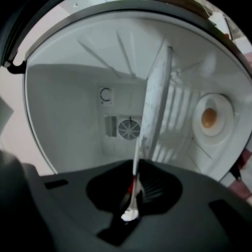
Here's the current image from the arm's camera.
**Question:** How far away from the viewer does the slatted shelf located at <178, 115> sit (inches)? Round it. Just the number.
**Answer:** 9

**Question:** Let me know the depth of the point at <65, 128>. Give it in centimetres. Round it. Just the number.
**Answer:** 15

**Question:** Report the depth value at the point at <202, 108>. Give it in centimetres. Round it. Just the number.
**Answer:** 16

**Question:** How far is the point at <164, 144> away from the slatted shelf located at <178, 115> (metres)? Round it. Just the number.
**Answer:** 0.13

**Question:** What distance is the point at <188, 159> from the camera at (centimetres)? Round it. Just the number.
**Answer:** 21

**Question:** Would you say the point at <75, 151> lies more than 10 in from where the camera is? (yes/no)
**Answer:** No

